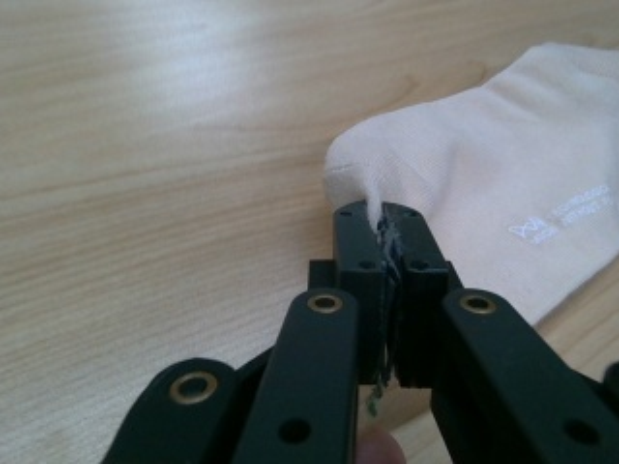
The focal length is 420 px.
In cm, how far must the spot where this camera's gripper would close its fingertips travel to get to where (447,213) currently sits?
3.4

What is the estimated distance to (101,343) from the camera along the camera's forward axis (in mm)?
111

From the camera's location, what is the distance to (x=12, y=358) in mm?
107

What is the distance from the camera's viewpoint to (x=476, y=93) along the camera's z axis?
16.4 centimetres

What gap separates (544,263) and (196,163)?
0.384ft

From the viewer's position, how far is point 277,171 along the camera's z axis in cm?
14.8

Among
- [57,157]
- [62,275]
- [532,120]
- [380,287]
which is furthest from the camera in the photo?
[532,120]

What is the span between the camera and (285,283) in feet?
0.414

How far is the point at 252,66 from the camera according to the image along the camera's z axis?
175 mm

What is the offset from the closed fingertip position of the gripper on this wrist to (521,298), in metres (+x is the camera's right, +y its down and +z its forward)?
(0.044, 0.011, 0.002)

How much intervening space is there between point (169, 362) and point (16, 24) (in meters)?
0.151

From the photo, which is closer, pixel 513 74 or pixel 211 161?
pixel 211 161

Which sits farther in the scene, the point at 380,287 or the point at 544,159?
the point at 544,159

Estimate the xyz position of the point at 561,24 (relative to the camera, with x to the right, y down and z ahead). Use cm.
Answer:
(14.4, -11.9, 23.1)

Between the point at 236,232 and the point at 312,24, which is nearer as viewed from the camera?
the point at 236,232

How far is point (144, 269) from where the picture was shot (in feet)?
0.404

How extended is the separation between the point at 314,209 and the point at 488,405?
0.312 feet

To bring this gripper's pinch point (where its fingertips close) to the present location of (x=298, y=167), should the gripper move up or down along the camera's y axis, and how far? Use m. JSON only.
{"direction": "up", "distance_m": 0.031}

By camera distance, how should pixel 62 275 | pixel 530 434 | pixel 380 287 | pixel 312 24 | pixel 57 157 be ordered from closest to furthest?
1. pixel 530 434
2. pixel 380 287
3. pixel 62 275
4. pixel 57 157
5. pixel 312 24

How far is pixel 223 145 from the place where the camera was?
0.151 m

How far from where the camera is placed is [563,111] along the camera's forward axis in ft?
0.532

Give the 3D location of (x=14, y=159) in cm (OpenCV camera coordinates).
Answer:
(-9.3, -2.3, 13.7)

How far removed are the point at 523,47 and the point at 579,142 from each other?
0.082 meters

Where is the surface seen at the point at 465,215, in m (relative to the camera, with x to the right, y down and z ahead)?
(0.049, -0.005, 0.129)

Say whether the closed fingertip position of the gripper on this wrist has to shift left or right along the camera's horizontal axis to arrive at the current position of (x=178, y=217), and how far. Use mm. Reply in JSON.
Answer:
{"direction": "left", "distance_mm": 57}

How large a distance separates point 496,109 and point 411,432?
0.124m

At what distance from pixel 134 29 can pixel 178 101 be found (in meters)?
0.046
